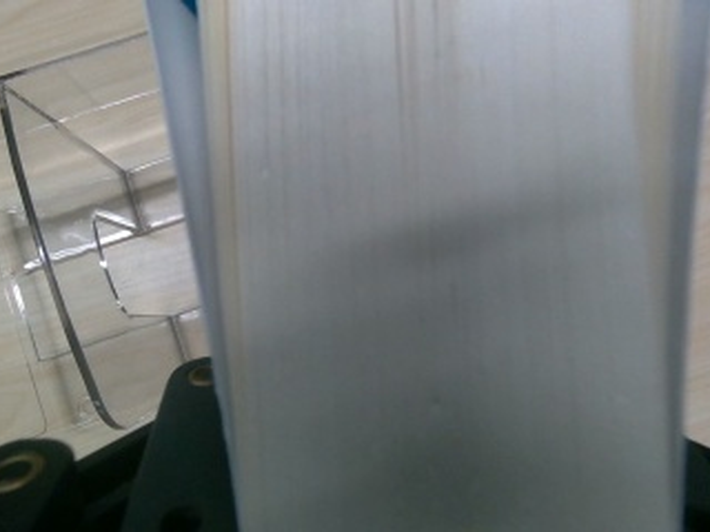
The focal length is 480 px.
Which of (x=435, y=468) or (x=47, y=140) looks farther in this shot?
(x=47, y=140)

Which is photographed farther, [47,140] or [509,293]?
[47,140]

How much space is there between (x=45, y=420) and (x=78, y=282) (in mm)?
86

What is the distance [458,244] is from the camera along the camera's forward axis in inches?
2.26

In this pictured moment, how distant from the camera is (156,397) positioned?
292 mm

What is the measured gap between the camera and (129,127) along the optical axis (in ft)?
0.985

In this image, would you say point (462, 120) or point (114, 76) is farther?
point (114, 76)

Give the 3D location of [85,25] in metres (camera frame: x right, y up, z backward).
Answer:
(-0.176, 0.157, -0.303)

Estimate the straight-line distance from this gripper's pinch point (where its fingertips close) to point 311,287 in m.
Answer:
0.057

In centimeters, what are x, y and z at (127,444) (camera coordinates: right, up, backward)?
(-3.7, -2.9, -7.5)

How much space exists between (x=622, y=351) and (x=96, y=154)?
0.316 meters

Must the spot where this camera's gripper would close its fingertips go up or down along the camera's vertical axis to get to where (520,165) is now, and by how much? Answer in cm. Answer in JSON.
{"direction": "up", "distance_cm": 1.9}

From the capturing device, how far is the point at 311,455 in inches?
2.29

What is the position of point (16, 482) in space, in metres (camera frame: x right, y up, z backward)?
(-0.044, -0.028, -0.060)

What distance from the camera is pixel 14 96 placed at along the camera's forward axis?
0.187 m

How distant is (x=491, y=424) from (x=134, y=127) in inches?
12.15

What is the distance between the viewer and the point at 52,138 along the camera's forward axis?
21.9 cm

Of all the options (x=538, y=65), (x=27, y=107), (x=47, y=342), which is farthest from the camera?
(x=47, y=342)

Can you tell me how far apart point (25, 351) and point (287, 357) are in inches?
11.90

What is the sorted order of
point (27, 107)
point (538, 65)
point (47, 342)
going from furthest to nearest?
point (47, 342) → point (27, 107) → point (538, 65)

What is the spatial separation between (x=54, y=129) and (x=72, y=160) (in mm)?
85

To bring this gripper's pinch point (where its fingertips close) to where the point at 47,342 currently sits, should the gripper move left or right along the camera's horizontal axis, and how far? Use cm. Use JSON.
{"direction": "left", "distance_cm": 19.3}

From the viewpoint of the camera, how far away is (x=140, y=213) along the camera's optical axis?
0.973ft

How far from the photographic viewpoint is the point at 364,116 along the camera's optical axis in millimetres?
57

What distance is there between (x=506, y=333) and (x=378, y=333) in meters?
0.015

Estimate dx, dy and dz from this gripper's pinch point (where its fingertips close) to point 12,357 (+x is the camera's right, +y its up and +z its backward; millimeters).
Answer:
(-215, -49, -170)

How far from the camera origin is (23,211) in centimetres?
29.0
